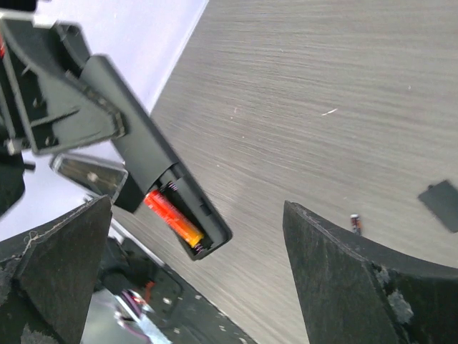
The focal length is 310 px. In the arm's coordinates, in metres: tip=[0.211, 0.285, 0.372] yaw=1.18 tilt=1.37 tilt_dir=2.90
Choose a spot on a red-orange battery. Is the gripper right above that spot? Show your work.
Red-orange battery: at (156, 201)
Going straight down, the gripper lands at: (357, 277)
Gap right in the picture ~ -0.043 m
Gap up in the picture ~ 0.018 m
Picture right, in the arm's axes = (cos(yaw), sin(yaw)) = (cos(1.18), sin(1.18)) = (0.381, 0.925)
Picture up, in the arm's axes = (-sin(yaw), cos(yaw)) = (-0.925, 0.381)
Move = gap right * picture right + gap up * picture up = -0.043 * (0.381, 0.925) + 0.018 * (-0.925, 0.381) = (-0.033, -0.033) m
New position = tip + move = (0.211, 0.285) + (-0.033, -0.033) = (0.178, 0.252) m
Length of the move = sqrt((-0.033)**2 + (-0.033)**2) = 0.047 m
Lined up (within 0.02 m)? 0.047 >= 0.02, so no
